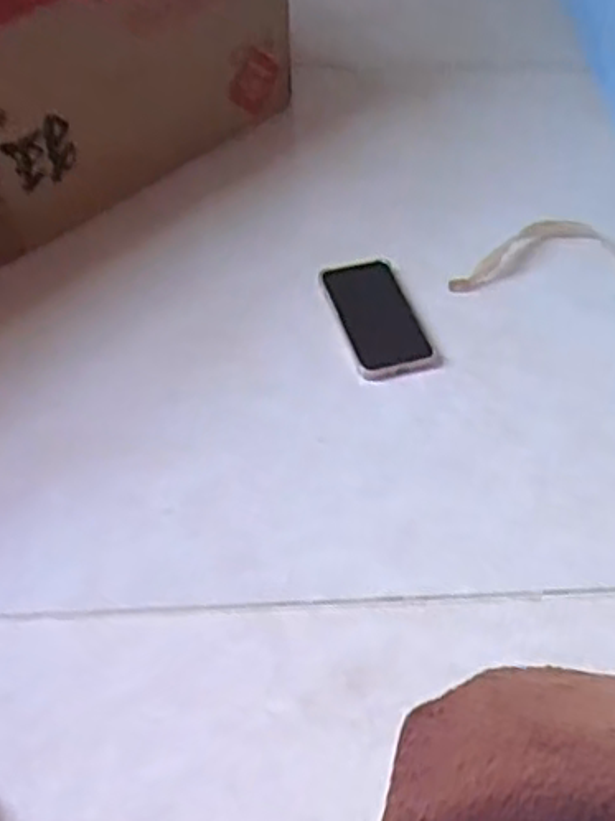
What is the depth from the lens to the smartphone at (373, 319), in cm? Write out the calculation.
Edges: (355, 263), (405, 374)
Actual size across the line of sight ≈ 11.6 cm
Size in pixels = √((405 − 355)² + (374 − 263)²) = 122 px
Focal length ≈ 940 px
Distance from the camera = focal length × actual size / size in pixels = 940 × 11.6 / 122 = 89.4 cm
